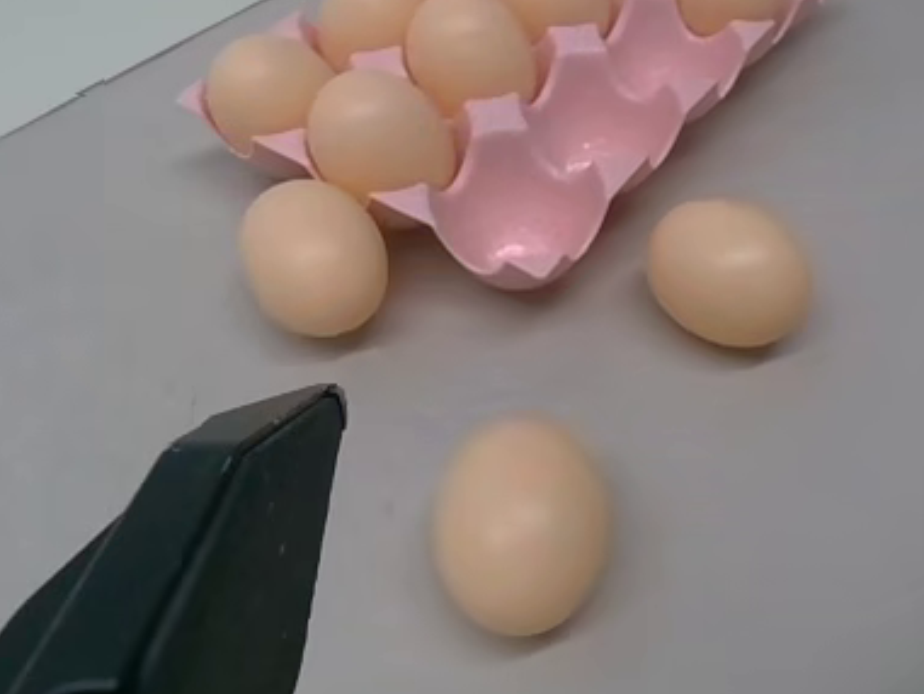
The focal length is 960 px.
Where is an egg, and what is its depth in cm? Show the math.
Position in the image: (525, 510)
Endpoints: (521, 418), (521, 634)
Size in the image = 634 - 418 = 216 px
Physical size ≈ 4.6 cm
Depth = focal length · physical size / size in the image = 960 · 4.6 / 216 = 20.4 cm
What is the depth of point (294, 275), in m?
0.245
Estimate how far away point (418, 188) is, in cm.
25.9
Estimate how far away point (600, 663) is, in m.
0.205
